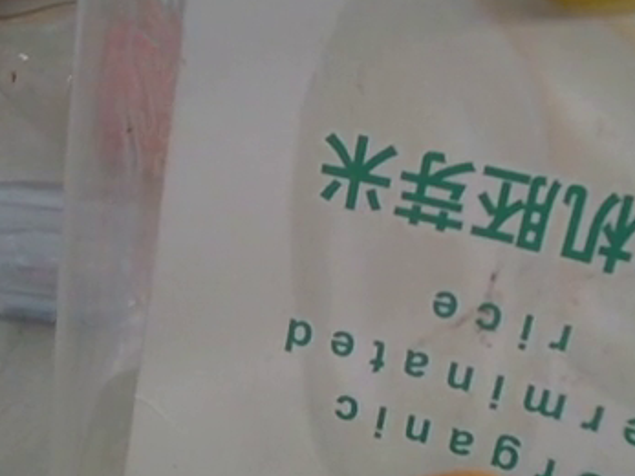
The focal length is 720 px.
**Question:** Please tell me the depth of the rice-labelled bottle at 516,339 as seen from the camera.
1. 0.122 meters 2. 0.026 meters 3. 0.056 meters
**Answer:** 3. 0.056 meters

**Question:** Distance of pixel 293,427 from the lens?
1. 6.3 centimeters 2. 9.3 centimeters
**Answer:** 1. 6.3 centimeters

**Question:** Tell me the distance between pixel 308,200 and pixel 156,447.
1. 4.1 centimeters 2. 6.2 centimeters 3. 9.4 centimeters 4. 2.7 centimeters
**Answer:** 4. 2.7 centimeters

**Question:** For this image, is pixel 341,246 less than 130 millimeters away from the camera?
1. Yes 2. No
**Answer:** 1. Yes

